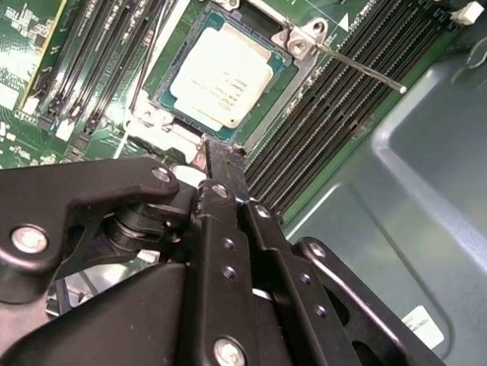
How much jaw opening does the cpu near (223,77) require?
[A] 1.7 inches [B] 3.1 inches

A

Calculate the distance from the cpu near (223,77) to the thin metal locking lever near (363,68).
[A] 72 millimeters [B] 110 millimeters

A

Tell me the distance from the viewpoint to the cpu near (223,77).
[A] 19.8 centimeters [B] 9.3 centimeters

A

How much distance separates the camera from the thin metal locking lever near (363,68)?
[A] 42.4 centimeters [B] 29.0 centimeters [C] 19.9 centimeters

C

